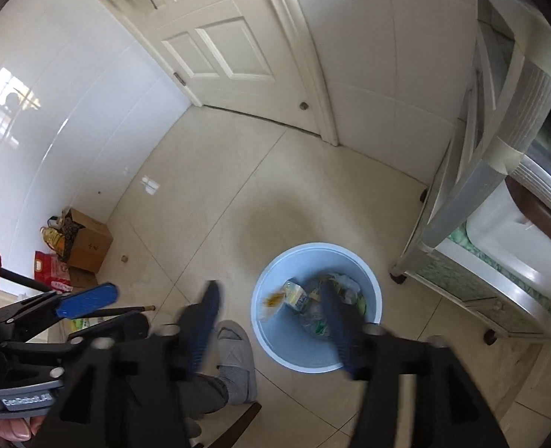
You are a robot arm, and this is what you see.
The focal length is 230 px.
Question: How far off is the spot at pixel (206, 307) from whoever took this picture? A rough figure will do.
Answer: The depth is 9 cm.

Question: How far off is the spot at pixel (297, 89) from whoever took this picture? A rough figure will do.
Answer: The depth is 64 cm.

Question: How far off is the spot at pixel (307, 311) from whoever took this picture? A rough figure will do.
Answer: The depth is 59 cm.

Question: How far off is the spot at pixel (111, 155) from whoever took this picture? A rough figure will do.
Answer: The depth is 101 cm.

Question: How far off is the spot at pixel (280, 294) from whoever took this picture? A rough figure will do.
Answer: The depth is 52 cm.

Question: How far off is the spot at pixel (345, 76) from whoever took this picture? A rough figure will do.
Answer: The depth is 48 cm.

